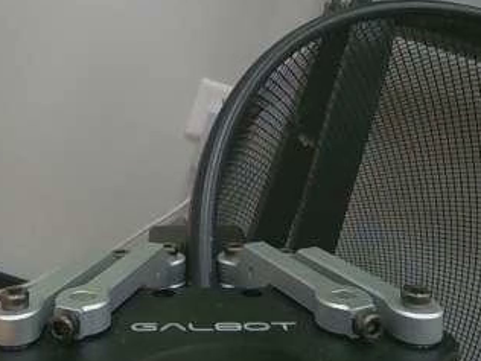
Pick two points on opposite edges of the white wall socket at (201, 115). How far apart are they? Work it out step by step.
Actual size ≈ 8.7 cm
Endpoints: (190, 138), (218, 82)
Size in pixels = sqrt((218 - 190)^2 + (138 - 82)^2) = 63 px
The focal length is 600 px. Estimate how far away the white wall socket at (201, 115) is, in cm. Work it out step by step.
Depth = focal length * actual size / size in pixels = 600 * 8.7 / 63 = 82.9 cm
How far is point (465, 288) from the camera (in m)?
0.861
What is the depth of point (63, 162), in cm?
86.9
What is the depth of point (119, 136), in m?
0.857
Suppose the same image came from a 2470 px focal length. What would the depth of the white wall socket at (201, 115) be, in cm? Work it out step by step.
Depth = focal length * actual size / size in pixels = 2470 * 8.7 / 63 = 341.1 cm
